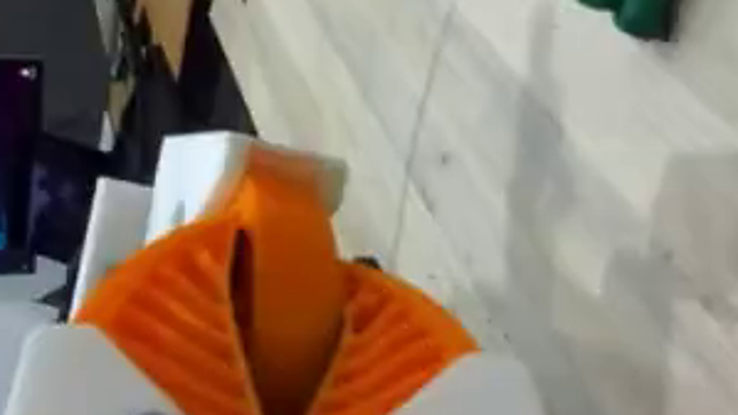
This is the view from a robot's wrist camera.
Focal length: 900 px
Say the depth of the spot at pixel x=475, y=275. In millimetres, please. No need to be exact. Number only. 419
Is the spot at pixel x=206, y=1 at less than 600 mm from the camera? (Y/N) N
Give the 3D distance separating the spot at pixel x=371, y=87 and the spot at pixel x=640, y=100. In millimetres, please. No need to be exact. Number only. 223
